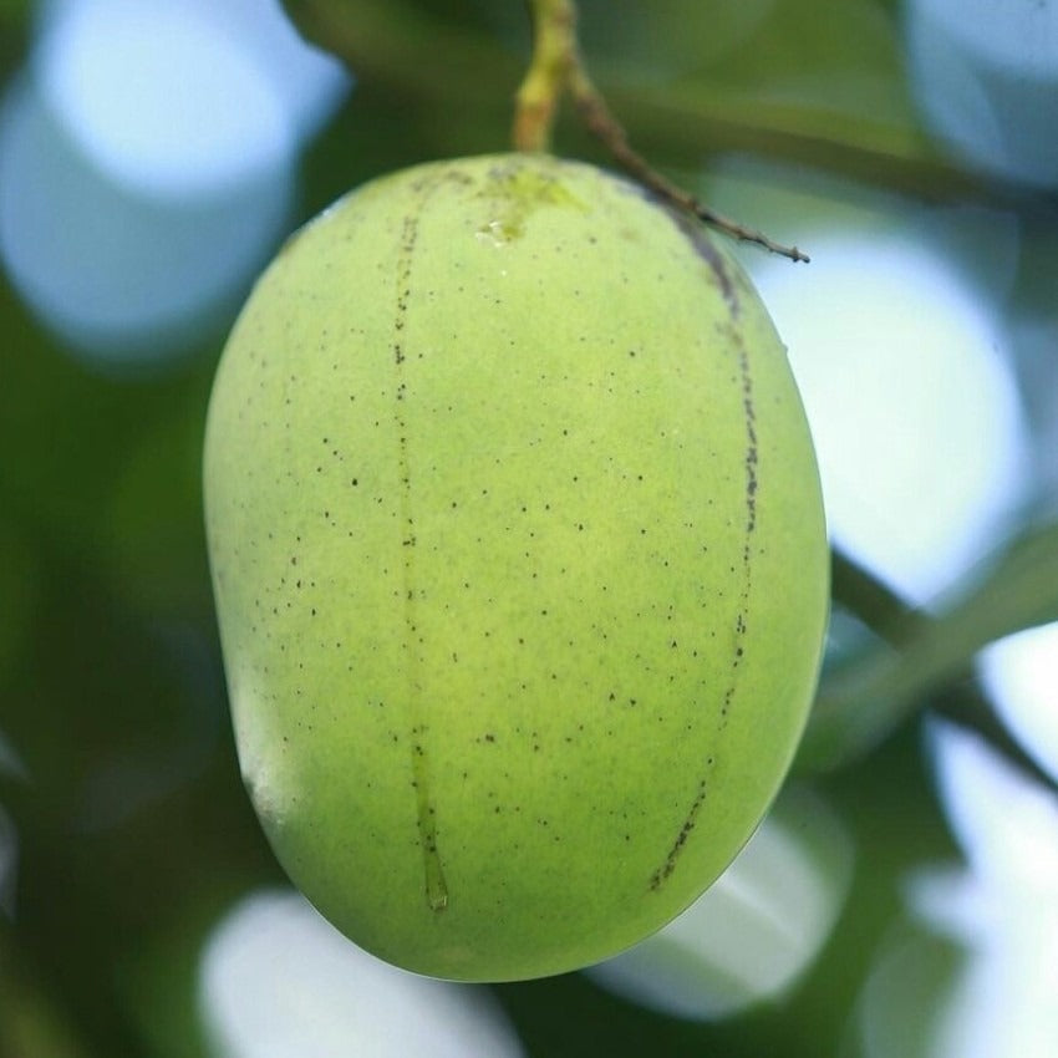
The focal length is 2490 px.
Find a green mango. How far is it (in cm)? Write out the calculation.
Position in the image: (509, 565)
Edges: (503, 154), (522, 976)
Size in pixels = sqrt((522 - 503)**2 + (976 - 154)**2) = 822 px
Actual size ~ 10.8 cm
Distance = focal length * actual size / size in pixels = 2490 * 10.8 / 822 = 32.7 cm
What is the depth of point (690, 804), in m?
0.327
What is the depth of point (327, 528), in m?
0.328
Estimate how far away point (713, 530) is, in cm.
32.8
